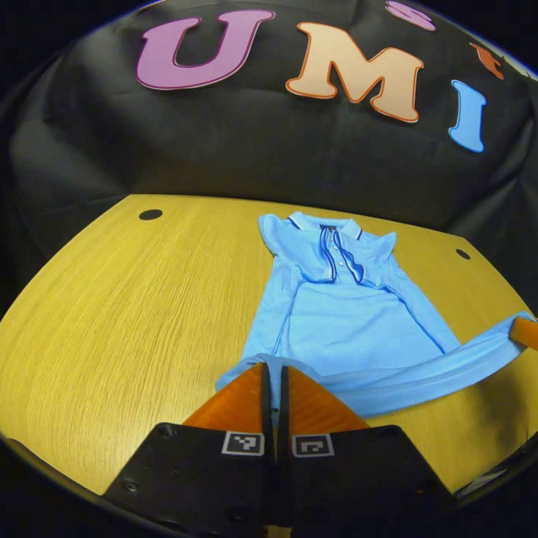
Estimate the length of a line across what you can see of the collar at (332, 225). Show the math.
Physical size: about 16.6 cm
Edges: (288, 217), (362, 231)
Size in pixels = sqrt((362 - 288)^2 + (231 - 217)^2) = 75 px
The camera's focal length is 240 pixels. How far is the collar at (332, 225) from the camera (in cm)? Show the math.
Depth = focal length * physical size / size in pixels = 240 * 16.6 / 75 = 53.1 cm
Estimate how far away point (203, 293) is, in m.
0.300
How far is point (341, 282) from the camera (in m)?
0.357
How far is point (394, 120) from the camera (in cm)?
39.9
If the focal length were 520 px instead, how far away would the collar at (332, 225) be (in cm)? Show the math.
Depth = focal length * physical size / size in pixels = 520 * 16.6 / 75 = 115.1 cm
